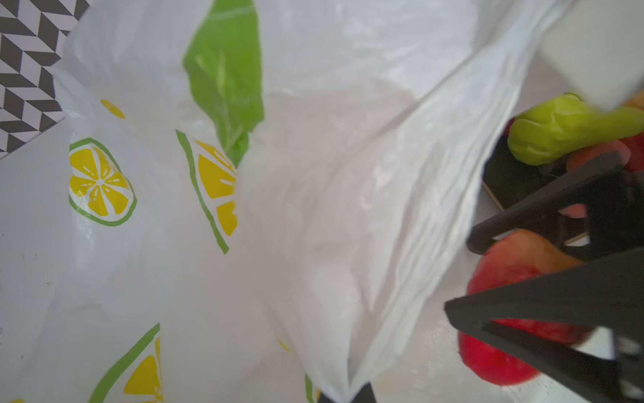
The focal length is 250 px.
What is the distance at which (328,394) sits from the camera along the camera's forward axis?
0.222 ft

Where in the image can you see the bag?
(342, 171)

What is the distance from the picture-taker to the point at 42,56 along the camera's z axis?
35.0cm

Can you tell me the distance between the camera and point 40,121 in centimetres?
36.5

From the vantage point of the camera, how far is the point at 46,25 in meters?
0.345

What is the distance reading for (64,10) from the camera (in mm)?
352

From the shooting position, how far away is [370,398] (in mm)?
66
